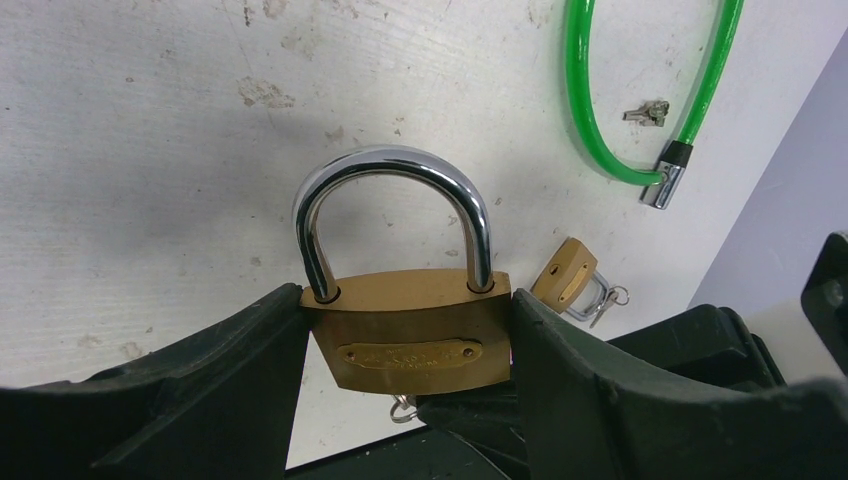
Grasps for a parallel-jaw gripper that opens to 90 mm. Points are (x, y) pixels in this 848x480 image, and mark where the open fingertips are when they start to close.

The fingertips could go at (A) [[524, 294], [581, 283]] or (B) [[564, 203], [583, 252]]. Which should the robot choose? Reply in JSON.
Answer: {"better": "A", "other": "finger_hits_object"}

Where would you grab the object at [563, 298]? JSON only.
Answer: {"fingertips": [[543, 312], [597, 243]]}

